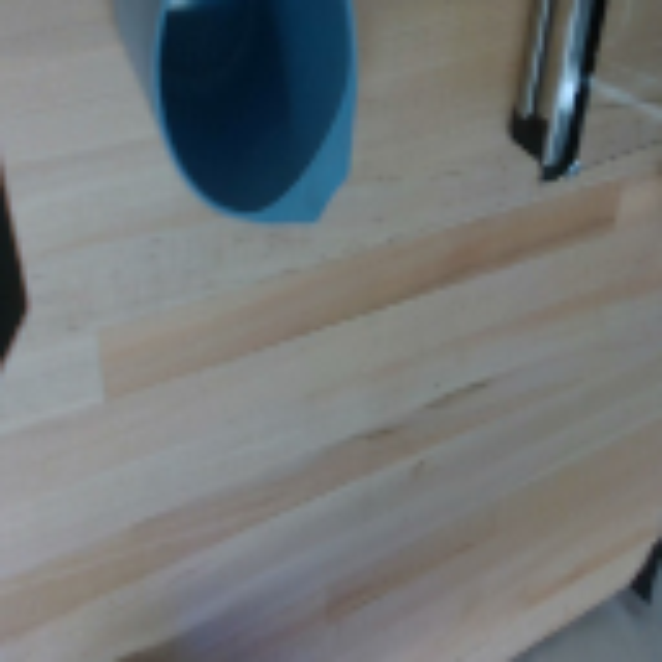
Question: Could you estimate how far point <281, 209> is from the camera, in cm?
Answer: 27.3 centimeters

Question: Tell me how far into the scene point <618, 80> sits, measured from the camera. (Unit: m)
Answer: 0.448 meters

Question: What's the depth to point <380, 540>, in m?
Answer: 0.534 meters

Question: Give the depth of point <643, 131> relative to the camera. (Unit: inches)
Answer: 18.9 inches

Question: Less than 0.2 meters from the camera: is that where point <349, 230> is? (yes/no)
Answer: no

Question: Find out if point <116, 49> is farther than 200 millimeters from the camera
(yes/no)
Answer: yes

